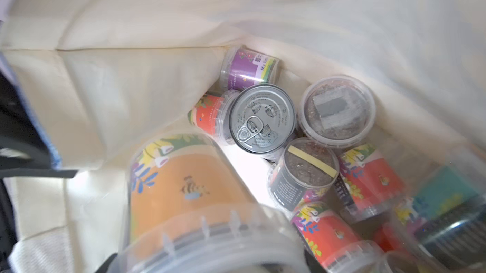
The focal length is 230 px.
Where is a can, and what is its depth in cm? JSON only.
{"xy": [263, 115], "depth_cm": 26.4}
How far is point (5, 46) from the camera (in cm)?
12.0
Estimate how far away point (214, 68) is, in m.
0.291
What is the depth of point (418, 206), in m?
0.178
